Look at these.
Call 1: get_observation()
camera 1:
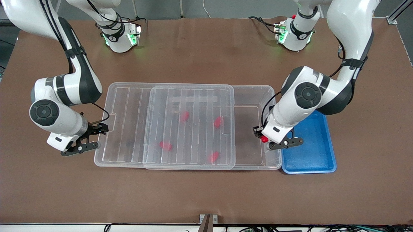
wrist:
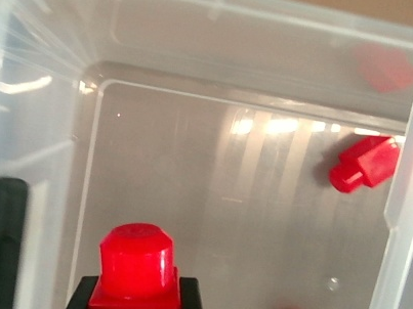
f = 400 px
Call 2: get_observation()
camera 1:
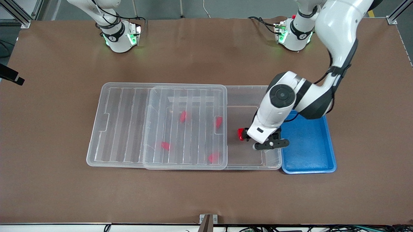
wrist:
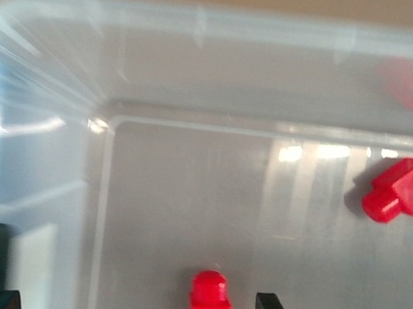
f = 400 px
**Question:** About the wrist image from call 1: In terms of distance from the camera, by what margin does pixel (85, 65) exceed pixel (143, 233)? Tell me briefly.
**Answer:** 17.8 cm, approximately.

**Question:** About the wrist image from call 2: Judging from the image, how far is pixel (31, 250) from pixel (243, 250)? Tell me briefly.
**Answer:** Estimated: 17.9 cm.

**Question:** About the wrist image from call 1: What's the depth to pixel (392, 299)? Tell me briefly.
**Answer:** Maybe 21.0 cm.

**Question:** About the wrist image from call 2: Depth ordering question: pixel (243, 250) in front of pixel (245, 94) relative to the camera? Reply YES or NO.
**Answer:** NO

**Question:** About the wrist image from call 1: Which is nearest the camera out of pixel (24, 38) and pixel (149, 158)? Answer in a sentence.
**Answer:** Pretty sure it's pixel (24, 38).

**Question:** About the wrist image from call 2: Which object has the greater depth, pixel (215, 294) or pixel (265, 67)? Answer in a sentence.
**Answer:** Pixel (215, 294) is further.

